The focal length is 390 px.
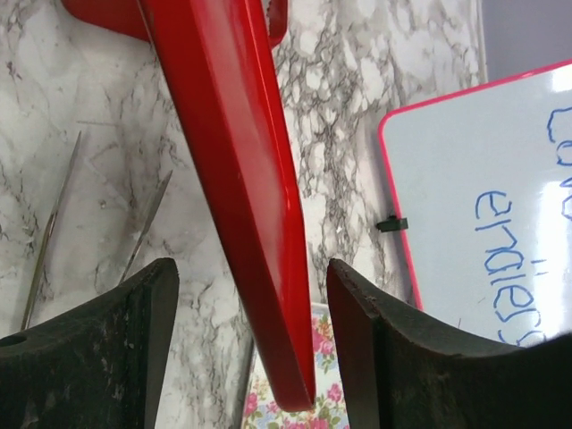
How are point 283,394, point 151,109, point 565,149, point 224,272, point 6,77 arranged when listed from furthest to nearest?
1. point 565,149
2. point 224,272
3. point 151,109
4. point 6,77
5. point 283,394

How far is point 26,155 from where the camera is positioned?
277 millimetres

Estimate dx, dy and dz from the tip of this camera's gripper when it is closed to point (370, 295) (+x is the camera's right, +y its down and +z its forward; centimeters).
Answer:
(3.5, 0.1, -4.6)

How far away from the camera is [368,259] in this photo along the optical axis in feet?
1.521

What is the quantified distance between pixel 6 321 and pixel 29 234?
0.062 m

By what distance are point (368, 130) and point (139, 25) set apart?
286 millimetres

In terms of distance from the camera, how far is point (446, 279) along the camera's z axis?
1.499ft

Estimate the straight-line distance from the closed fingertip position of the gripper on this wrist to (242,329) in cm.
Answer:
23.3

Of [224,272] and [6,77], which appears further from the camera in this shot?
[224,272]

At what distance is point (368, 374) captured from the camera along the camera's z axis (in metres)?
0.087

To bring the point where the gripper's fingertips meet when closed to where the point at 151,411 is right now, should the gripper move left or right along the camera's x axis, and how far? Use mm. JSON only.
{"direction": "left", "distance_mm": 25}

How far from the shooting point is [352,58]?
48.2cm

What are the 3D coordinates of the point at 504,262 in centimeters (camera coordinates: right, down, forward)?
(24.2, 5.3, 44.2)

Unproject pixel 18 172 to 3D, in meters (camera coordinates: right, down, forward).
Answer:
(-0.197, -0.031, 0.273)

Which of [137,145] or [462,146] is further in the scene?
[462,146]

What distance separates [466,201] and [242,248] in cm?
40.8

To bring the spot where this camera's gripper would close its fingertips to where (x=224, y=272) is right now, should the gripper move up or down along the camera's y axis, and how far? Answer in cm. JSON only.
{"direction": "down", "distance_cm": 3.4}

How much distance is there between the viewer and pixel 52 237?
281 mm

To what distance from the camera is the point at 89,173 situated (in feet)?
0.985

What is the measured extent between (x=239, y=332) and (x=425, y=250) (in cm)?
23.9

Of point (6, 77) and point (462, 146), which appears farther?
point (462, 146)

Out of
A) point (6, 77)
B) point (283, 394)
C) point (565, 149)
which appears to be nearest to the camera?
point (283, 394)

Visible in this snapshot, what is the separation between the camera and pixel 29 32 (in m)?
0.285

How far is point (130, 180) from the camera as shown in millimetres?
317

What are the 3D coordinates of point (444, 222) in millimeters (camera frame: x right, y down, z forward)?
(181, 9, 453)

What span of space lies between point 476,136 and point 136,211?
367 millimetres

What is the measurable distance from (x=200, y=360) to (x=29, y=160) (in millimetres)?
214
